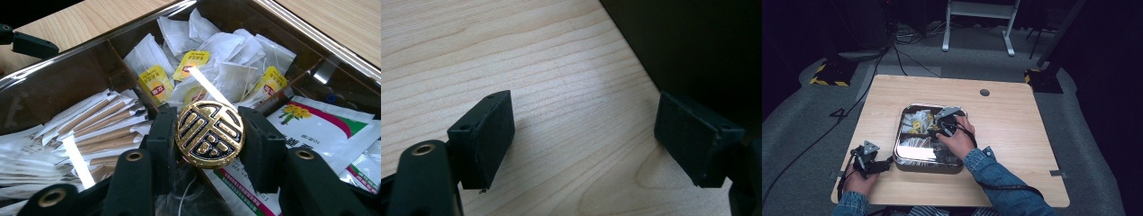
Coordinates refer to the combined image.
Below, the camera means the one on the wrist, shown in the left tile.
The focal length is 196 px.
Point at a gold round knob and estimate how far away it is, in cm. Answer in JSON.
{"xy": [210, 134], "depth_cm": 8.8}
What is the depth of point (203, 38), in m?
0.186
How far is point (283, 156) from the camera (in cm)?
7.2
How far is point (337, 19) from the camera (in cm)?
25.5
